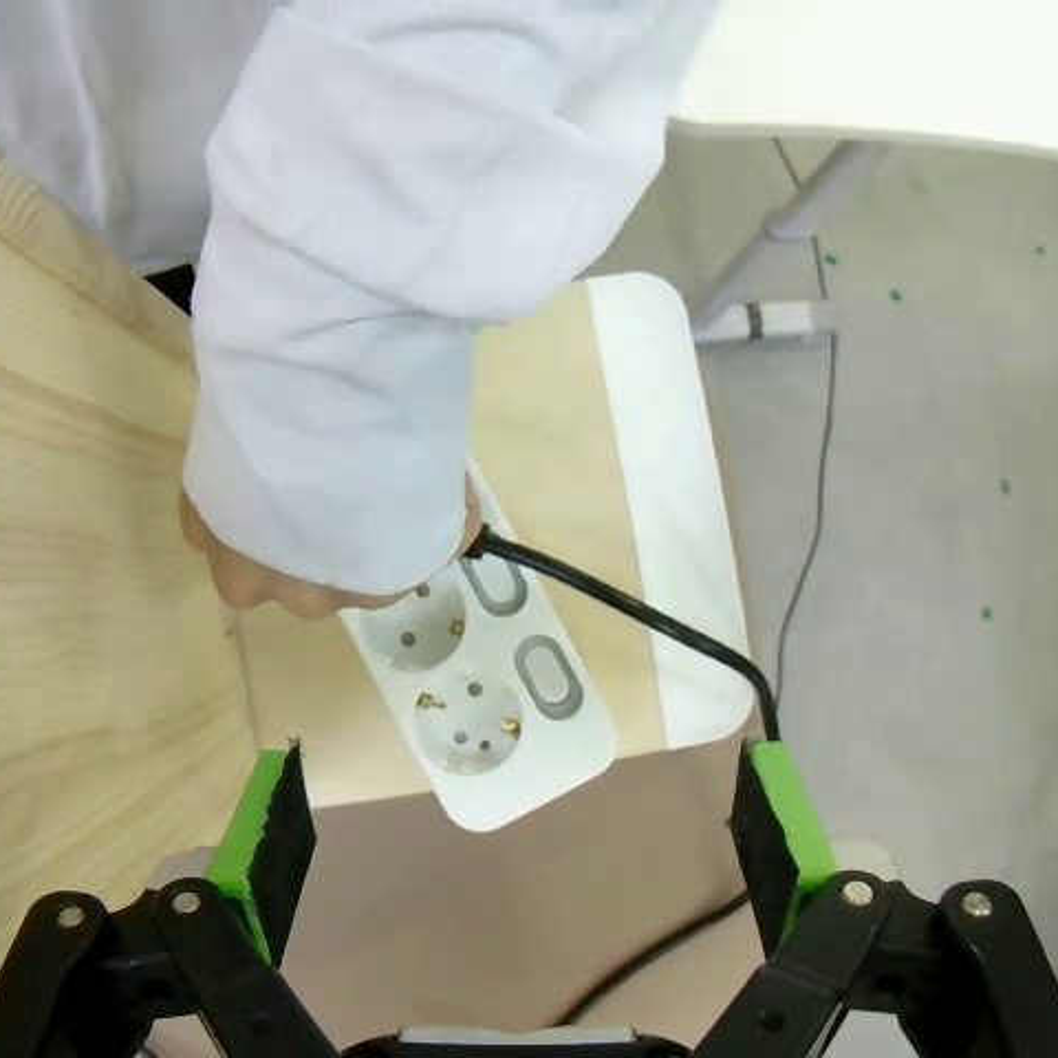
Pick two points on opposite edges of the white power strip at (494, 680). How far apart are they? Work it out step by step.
True span: about 6.9 cm
Edges: (401, 731), (570, 640)
Apparent span = sqrt((570 - 401)^2 + (731 - 640)^2) = 192 px
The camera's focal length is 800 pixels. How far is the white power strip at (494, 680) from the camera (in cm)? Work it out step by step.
Distance = focal length * true span / apparent span = 800 * 6.9 / 192 = 28.8 cm
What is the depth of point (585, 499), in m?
0.328
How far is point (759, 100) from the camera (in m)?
0.403
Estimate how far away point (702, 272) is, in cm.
134.2
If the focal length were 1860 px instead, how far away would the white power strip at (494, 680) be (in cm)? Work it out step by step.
Distance = focal length * true span / apparent span = 1860 * 6.9 / 192 = 66.8 cm
